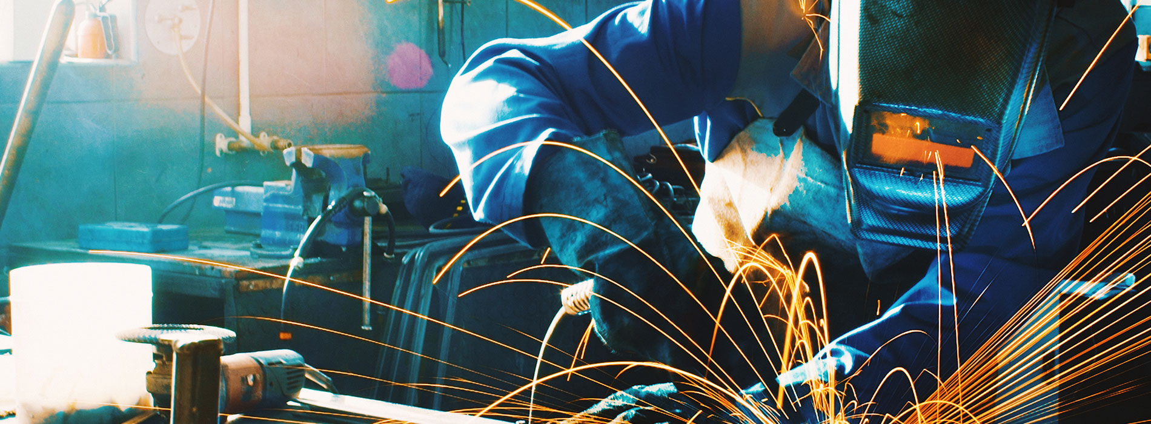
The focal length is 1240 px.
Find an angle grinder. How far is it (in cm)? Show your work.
Location: (234, 370)
Endpoints: (119, 335), (333, 390)
Span in the image = sqrt((333 - 119)^2 + (390 - 335)^2) = 221 px
Actual span ≈ 28.0 cm
Distance from the camera = focal length * actual span / span in the image = 1240 * 28.0 / 221 = 157.1 cm
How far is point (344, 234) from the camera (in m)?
2.287
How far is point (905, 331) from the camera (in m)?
1.615
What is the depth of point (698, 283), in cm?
144.4
